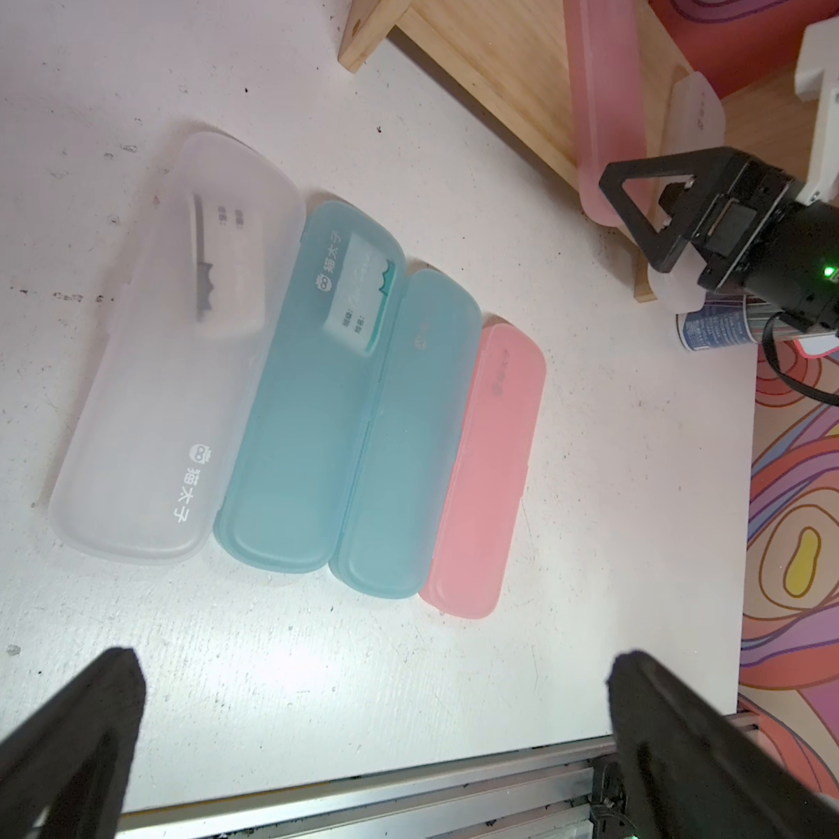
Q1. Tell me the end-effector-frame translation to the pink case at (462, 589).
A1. right by 56 mm, down by 179 mm, forward by 194 mm

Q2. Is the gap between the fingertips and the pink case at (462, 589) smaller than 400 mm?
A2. yep

